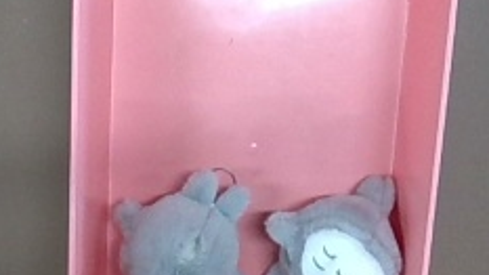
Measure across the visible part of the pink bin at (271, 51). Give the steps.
Real span ~ 24.4 cm
Edge pixels: (73, 148), (437, 168)
Apparent span = sqrt((437 - 73)**2 + (168 - 148)**2) = 365 px
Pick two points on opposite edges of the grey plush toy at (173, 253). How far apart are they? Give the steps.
Real span ~ 8.7 cm
Edge pixels: (124, 274), (235, 229)
Apparent span = sqrt((235 - 124)**2 + (274 - 229)**2) = 120 px
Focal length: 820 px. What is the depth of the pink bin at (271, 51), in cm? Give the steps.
Distance = focal length * real span / apparent span = 820 * 24.4 / 365 = 54.8 cm
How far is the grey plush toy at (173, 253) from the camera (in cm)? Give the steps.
Distance = focal length * real span / apparent span = 820 * 8.7 / 120 = 59.4 cm
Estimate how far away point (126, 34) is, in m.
0.607
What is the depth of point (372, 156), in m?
0.624
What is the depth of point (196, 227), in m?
0.580
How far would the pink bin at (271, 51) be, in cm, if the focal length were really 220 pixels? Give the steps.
Distance = focal length * real span / apparent span = 220 * 24.4 / 365 = 14.7 cm
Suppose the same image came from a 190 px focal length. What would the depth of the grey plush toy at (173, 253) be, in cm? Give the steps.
Distance = focal length * real span / apparent span = 190 * 8.7 / 120 = 13.8 cm
